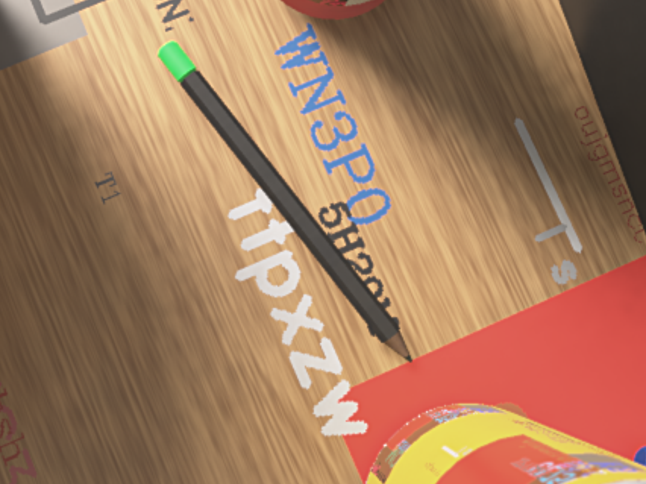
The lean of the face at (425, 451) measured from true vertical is 0 deg.
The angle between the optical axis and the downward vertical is 8 deg.
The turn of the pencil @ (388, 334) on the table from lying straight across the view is 52 deg.
